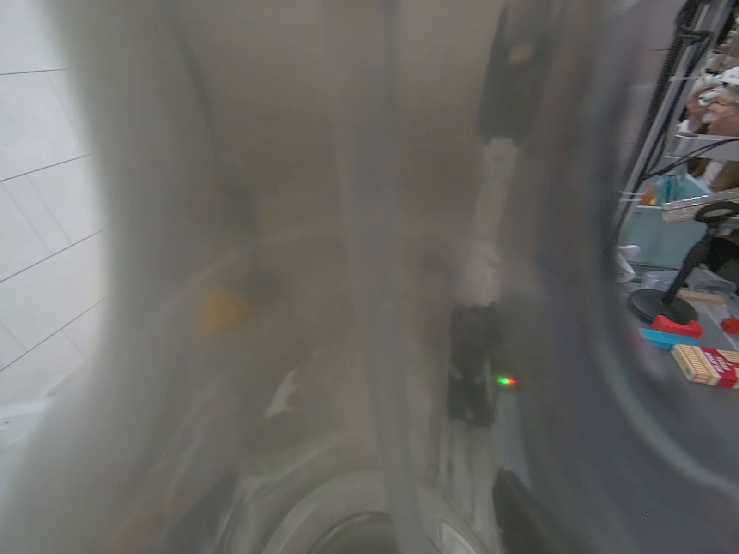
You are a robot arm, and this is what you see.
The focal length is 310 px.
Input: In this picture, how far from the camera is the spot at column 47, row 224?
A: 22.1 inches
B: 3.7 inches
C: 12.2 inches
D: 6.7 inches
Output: A
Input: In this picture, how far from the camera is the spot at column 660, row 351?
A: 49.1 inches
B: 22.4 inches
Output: B
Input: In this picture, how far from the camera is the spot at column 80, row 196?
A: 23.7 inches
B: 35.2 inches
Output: A
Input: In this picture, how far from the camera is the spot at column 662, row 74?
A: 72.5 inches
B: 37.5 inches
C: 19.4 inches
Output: C
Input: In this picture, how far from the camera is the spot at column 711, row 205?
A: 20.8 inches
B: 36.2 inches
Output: A
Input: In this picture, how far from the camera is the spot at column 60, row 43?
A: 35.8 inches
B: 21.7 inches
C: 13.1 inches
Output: B
